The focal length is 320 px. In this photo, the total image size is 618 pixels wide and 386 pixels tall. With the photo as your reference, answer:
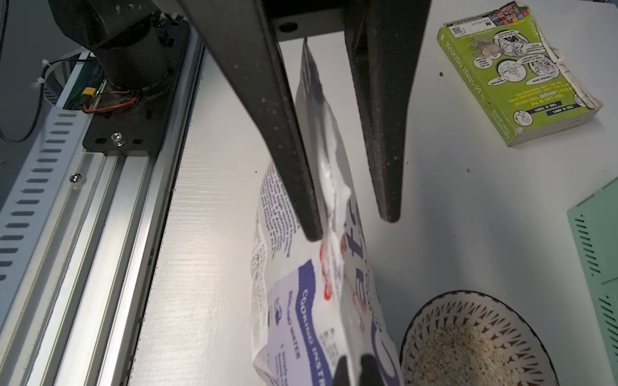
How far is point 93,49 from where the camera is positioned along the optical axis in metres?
0.34

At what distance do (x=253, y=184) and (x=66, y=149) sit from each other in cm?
19.3

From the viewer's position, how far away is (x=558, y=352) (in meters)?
0.27

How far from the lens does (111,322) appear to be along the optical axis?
29.2 cm

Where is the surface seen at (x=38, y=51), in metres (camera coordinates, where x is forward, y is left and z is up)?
(0.426, 0.320, 0.160)

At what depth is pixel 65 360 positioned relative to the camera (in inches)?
10.86

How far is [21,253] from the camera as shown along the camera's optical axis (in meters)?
0.31

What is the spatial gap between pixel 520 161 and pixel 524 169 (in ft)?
0.04

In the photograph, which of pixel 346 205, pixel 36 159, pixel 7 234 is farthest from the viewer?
pixel 36 159

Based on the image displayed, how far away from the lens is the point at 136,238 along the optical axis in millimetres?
322

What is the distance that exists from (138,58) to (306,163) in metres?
0.33

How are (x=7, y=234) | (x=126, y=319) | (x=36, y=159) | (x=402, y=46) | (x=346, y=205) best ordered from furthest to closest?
(x=36, y=159)
(x=7, y=234)
(x=126, y=319)
(x=346, y=205)
(x=402, y=46)

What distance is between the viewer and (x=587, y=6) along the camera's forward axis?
528mm

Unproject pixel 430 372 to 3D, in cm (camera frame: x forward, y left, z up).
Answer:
(24.7, -9.8, -13.3)

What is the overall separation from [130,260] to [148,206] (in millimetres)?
48

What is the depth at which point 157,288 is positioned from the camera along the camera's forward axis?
30.0 centimetres

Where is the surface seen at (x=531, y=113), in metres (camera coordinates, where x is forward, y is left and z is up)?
(0.361, -0.277, 0.091)

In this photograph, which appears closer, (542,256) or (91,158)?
(542,256)

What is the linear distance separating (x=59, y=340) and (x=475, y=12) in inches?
25.72

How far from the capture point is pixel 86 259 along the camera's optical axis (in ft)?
1.02

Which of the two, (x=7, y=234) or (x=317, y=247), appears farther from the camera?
(x=7, y=234)

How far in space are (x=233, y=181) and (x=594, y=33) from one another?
0.64 meters

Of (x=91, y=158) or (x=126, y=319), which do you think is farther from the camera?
(x=91, y=158)
